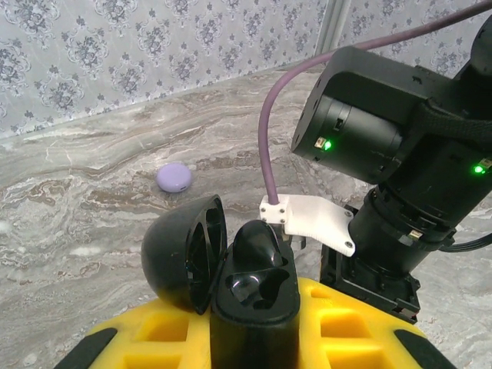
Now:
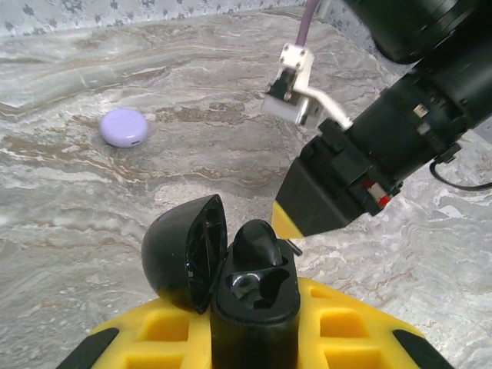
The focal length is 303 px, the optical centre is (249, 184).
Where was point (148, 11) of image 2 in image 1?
[185, 83]
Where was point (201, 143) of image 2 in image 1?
[232, 184]
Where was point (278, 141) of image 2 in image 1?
[294, 178]
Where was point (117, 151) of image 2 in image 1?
[170, 195]
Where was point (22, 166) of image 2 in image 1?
[106, 211]
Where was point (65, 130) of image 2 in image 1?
[132, 183]
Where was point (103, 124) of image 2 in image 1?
[158, 176]
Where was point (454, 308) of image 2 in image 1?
[455, 308]
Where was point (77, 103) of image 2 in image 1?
[138, 162]
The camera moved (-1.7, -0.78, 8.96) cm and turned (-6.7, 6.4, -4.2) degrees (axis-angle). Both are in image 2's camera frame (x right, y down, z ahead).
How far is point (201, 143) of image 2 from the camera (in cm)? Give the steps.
Same point in image 1: (232, 184)
Lens distortion: small
Corrected for the turn = (232, 184) rotated by (6.7, -6.4, 4.2) degrees = (199, 146)
Disparity in y = 146 - 143 = 3 px, too small to triangulate
Depth ~ 35.7 cm
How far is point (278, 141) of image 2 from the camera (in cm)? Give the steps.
Same point in image 1: (294, 178)
Lens distortion: small
Corrected for the turn = (294, 178) rotated by (6.7, -6.4, 4.2) degrees = (262, 145)
Disparity in x = 262 - 278 = -16 px
Pixels from centre = 262 - 249 = 13 px
Depth = (focal length * move right - pixels from centre * move ahead) / disparity = (303 * (-1.7) - 13 * 8.96) / (-16) = (-515.1 - 116.48) / (-16) = -631.58 / (-16) = 39.5 cm
